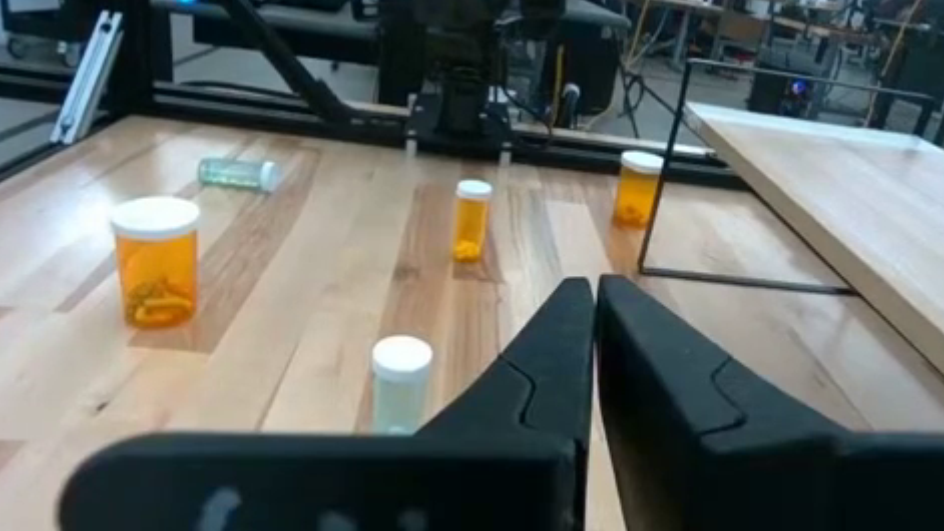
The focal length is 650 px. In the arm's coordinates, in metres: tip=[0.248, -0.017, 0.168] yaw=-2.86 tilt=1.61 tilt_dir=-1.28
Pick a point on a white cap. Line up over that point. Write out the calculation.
White cap: pixel (161, 217)
Where the gripper would land: below the image
Offset right in the image ~ -0.208 m
Offset up in the image ~ 0.240 m
Image right, in the arm's axes = (cos(yaw), sin(yaw)) = (cos(-2.86), sin(-2.86)) = (-0.961, -0.278)
Image up, in the arm's axes = (-sin(yaw), cos(yaw)) = (0.278, -0.961)
Move = offset right * image right + offset up * image up = -0.208 * (-0.961, -0.278) + 0.240 * (0.278, -0.961) = (0.267, -0.173) m
Target = tip + move = (0.248, -0.017) + (0.267, -0.173) = (0.515, -0.190) m
Length of the move = sqrt(0.267**2 + (-0.173)**2) = 0.318 m
Lined up to begin with (within 0.02 m)? 0.318 >= 0.02, so no
